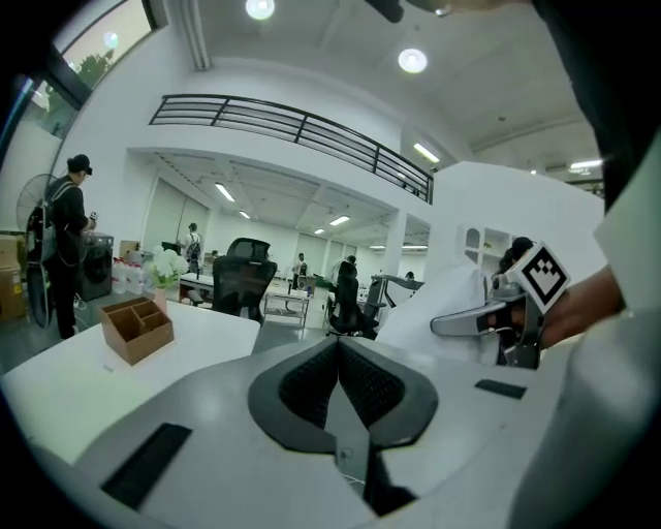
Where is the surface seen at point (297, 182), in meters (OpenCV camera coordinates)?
(-0.787, -1.724, 3.074)

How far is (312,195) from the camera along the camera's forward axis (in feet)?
11.94

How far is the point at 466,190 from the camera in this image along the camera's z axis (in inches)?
95.42

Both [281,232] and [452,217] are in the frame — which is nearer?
[452,217]

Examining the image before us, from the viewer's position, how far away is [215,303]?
3.117 ft

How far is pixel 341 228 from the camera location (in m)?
5.27

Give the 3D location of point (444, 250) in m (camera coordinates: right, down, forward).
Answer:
(2.245, -0.247, 2.796)

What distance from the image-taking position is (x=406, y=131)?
3.35 meters

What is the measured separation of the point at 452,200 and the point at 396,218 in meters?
1.38

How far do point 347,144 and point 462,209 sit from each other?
8.546 feet

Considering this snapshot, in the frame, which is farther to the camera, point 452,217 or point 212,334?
point 452,217

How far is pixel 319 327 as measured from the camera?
263.3cm

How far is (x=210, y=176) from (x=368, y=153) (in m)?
3.86

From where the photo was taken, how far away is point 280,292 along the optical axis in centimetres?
237.9

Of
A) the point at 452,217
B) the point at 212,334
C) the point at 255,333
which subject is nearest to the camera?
the point at 212,334

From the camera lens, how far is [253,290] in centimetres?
116.2

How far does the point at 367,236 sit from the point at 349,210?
1.67 m

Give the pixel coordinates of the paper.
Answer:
[444, 311]
